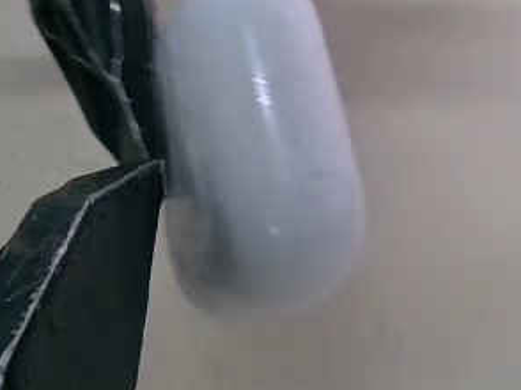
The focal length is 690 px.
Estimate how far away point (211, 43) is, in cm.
9.5
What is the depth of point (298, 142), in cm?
9.2
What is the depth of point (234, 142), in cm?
9.1
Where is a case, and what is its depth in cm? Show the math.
Position in the image: (259, 139)
Opposite edges: (168, 138), (348, 125)
Span in the image = sqrt((348 - 168)^2 + (138 - 125)^2) = 180 px
True span: about 2.5 cm
Distance = focal length * true span / span in the image = 690 * 2.5 / 180 = 9.6 cm
